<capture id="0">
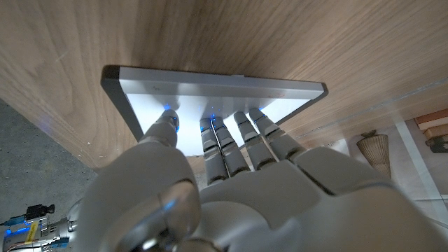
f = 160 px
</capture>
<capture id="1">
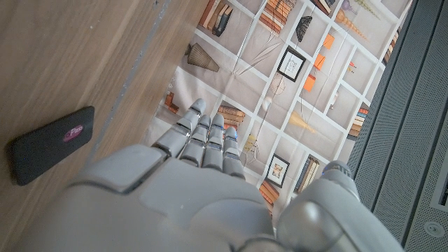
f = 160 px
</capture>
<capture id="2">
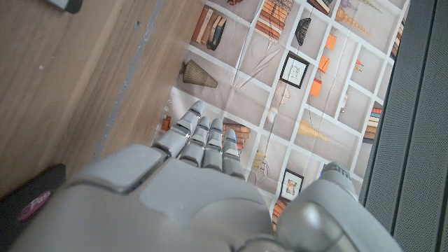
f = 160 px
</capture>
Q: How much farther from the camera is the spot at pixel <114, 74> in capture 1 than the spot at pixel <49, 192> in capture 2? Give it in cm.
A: 7.8 centimeters.
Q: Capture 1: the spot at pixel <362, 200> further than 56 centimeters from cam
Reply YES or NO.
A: YES.
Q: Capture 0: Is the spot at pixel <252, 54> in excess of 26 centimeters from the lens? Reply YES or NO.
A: NO.
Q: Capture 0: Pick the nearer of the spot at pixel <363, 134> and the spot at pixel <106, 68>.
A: The spot at pixel <106, 68>.
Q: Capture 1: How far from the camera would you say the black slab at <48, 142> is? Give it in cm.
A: 18.3 centimeters.
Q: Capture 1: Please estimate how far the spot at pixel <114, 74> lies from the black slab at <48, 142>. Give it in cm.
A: 12.1 centimeters.
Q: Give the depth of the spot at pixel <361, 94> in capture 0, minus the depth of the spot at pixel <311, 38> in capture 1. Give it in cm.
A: -45.7 centimeters.
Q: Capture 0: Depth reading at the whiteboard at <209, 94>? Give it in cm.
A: 14.3 centimeters.
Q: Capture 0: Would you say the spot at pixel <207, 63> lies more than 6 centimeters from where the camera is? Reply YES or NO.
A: YES.
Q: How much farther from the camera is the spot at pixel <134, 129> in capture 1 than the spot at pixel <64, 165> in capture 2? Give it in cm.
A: 25.4 centimeters.
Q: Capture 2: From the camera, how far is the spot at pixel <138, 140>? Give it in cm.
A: 38.7 centimeters.
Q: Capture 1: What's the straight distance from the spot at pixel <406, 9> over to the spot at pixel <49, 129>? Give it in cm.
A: 136.5 centimeters.
